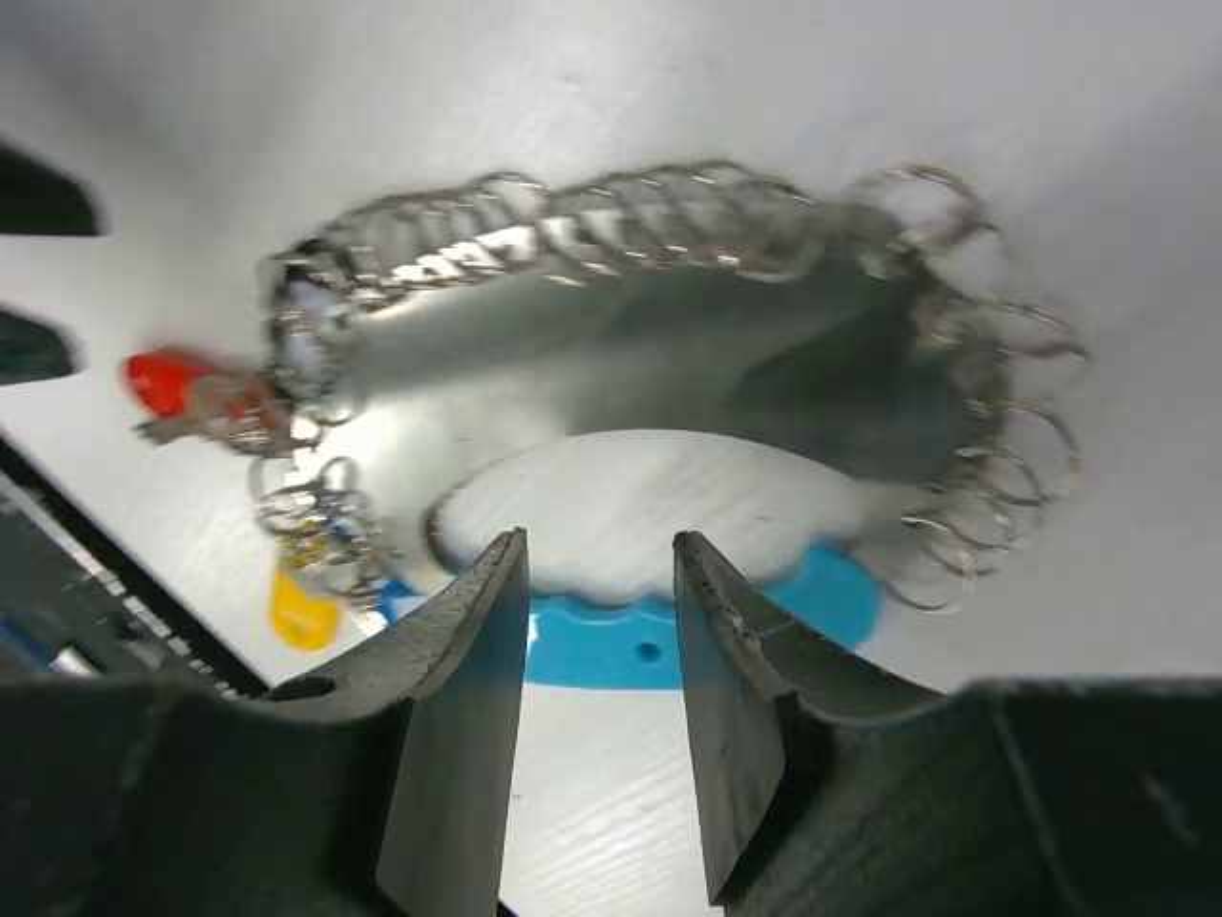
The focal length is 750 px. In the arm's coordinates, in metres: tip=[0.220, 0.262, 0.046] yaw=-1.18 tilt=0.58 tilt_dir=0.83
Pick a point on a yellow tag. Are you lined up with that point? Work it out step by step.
Yellow tag: at (302, 619)
Spot straight below the gripper: (644, 474)
Gap right in the image ~ -0.110 m
Gap up in the image ~ -0.062 m
Image right, in the arm's axes = (cos(yaw), sin(yaw)) = (cos(-1.18), sin(-1.18)) = (0.381, -0.925)
Image up, in the arm's axes = (-sin(yaw), cos(yaw)) = (0.925, 0.381)
Move = gap right * image right + gap up * image up = -0.110 * (0.381, -0.925) + (-0.062) * (0.925, 0.381) = (-0.099, 0.078) m
New position = tip + move = (0.220, 0.262) + (-0.099, 0.078) = (0.121, 0.340) m
Distance to move = sqrt((-0.099)**2 + 0.078**2) = 0.126 m
Lined up (within 0.02 m)? 0.126 >= 0.02, so no
